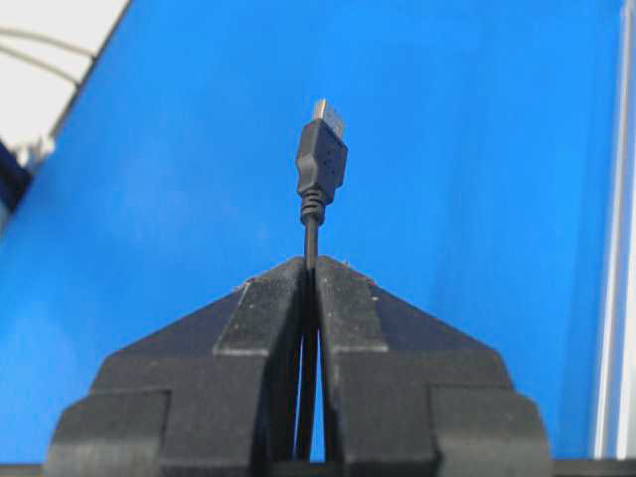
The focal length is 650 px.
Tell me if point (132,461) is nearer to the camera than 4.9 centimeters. No.
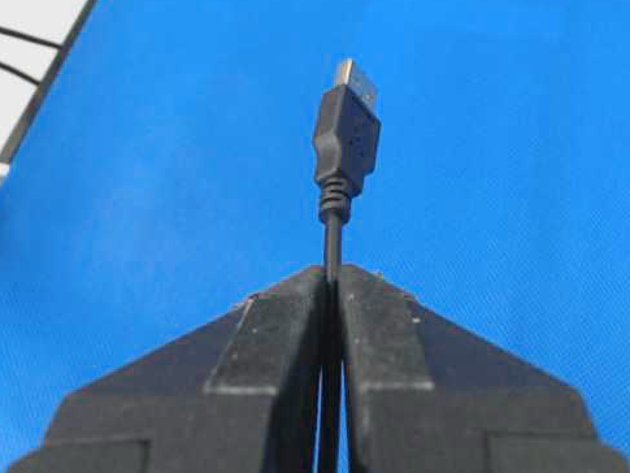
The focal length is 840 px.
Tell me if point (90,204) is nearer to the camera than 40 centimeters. Yes.
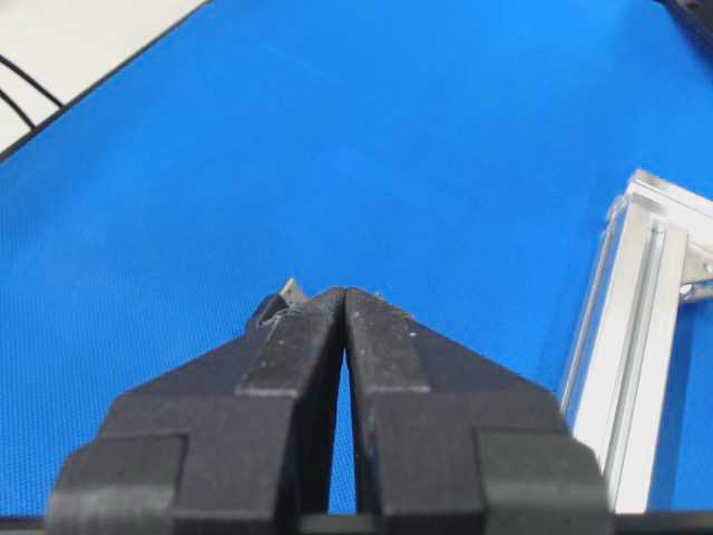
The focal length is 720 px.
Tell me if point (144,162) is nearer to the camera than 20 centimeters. No.
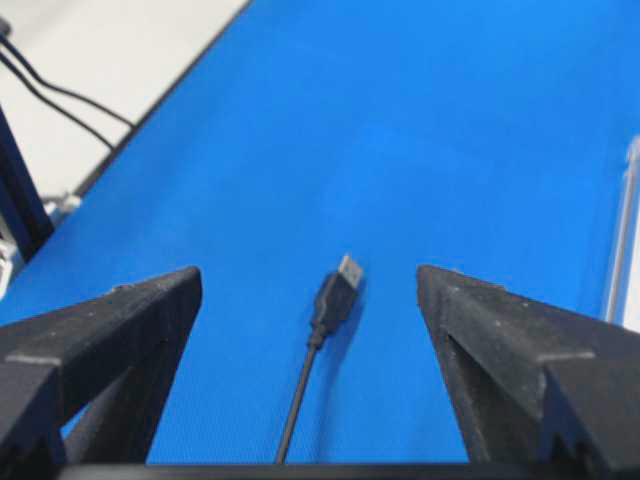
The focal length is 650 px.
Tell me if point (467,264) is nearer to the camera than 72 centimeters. Yes.
